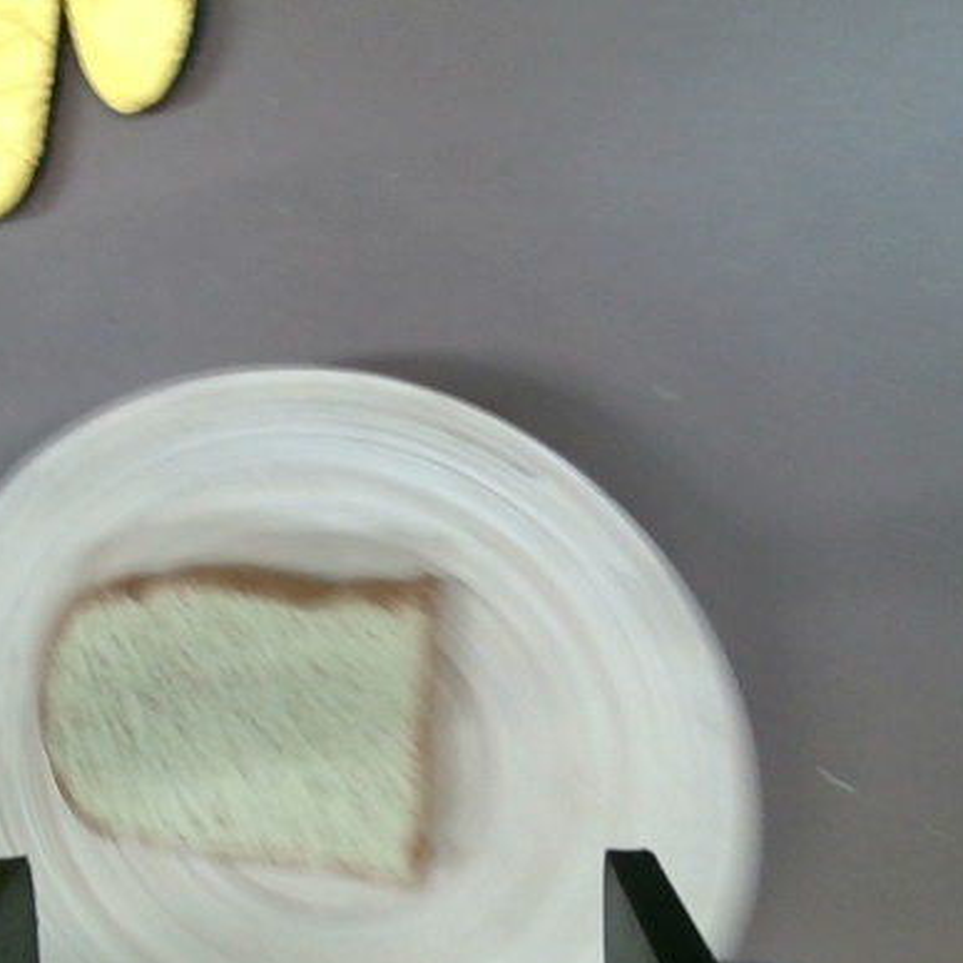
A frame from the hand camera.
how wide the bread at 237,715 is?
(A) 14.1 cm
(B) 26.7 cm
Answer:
A
